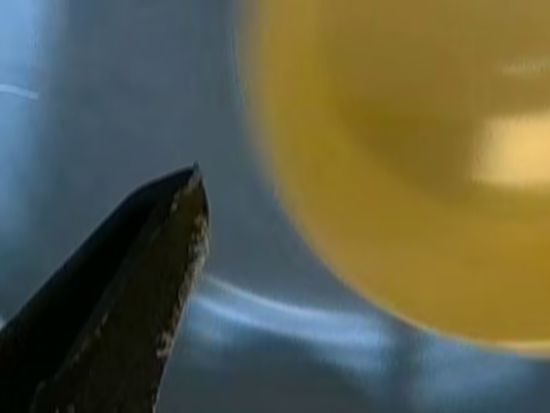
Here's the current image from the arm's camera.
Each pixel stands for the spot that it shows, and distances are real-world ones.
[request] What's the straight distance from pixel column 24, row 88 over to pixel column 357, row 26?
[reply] 7.1 cm
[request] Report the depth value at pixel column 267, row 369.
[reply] 20.2 cm
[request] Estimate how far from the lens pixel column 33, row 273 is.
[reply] 19.5 cm
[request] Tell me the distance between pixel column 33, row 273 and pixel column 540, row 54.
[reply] 12.4 cm
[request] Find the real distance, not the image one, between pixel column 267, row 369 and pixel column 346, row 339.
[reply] 2.1 cm
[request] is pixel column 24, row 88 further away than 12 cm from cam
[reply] yes
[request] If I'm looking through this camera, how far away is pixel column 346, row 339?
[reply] 20.5 cm
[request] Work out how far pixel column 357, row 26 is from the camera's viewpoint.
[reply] 18.1 cm
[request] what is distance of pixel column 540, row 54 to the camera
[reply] 18.5 cm
